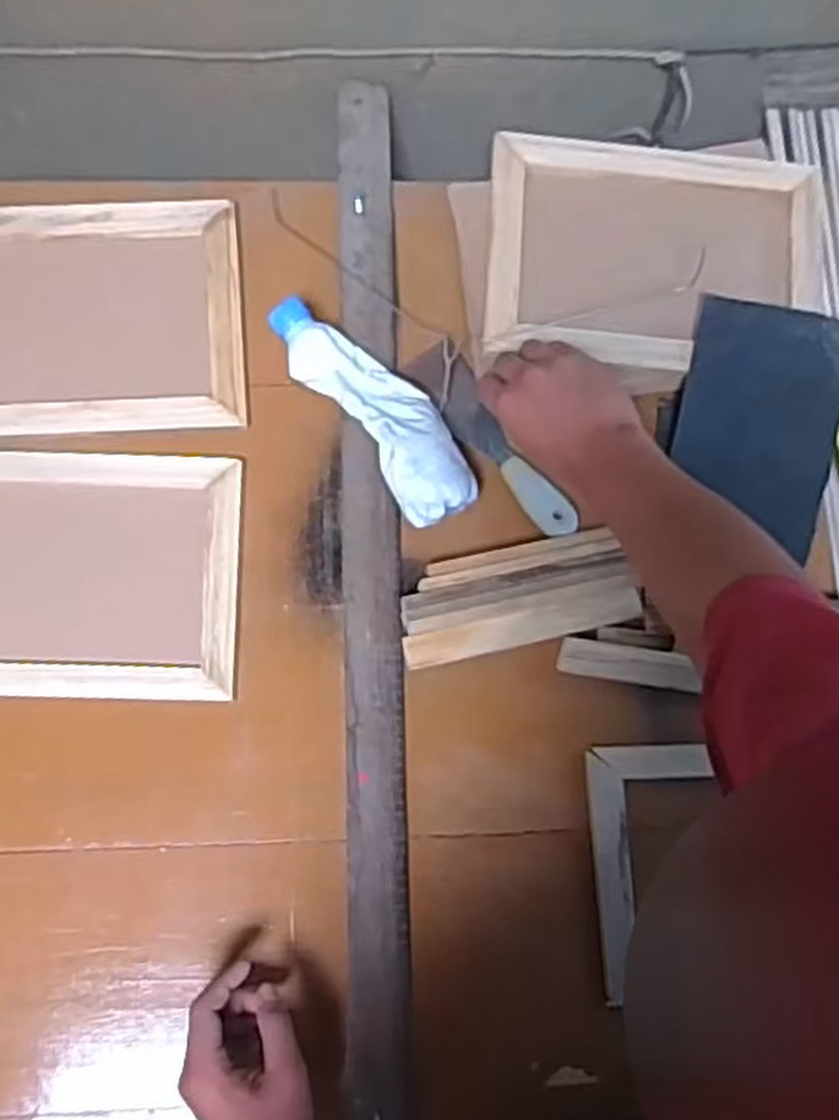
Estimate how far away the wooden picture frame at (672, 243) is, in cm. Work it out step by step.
Edge pixels: (487, 262), (823, 262)
Physical span across the view ≈ 29.5 cm
Apparent span = 823 - 487 = 336 px
Focal length ≈ 900 px
Distance from the camera = focal length · physical span / apparent span = 900 · 29.5 / 336 = 79.0 cm
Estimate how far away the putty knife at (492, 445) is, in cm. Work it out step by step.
Edge pixels: (423, 352), (569, 534)
Physical span across the view ≈ 20.2 cm
Apparent span = √((569 - 423)² + (534 - 352)²) = 233 px
Distance from the camera = focal length · physical span / apparent span = 900 · 20.2 / 233 = 78.0 cm
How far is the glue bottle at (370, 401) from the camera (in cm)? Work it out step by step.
Edge pixels: (288, 297), (460, 513)
Physical span across the view ≈ 23.2 cm
Apparent span = √((460 - 288)² + (513 - 297)²) = 276 px
Distance from the camera = focal length · physical span / apparent span = 900 · 23.2 / 276 = 75.7 cm
